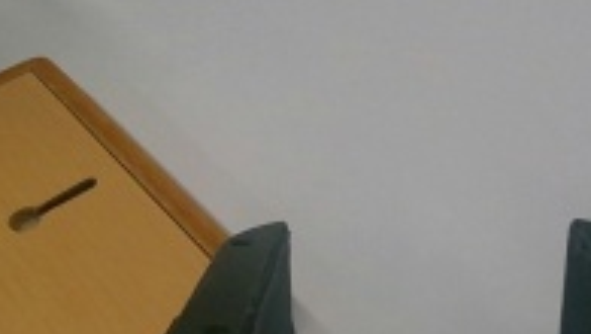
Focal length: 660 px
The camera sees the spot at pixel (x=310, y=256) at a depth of 9.0 inches.
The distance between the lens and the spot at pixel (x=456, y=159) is 10.0 inches.
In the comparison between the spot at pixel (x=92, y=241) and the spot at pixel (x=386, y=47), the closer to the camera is the spot at pixel (x=92, y=241).
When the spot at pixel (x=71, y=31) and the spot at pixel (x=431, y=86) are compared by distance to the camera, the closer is the spot at pixel (x=431, y=86).
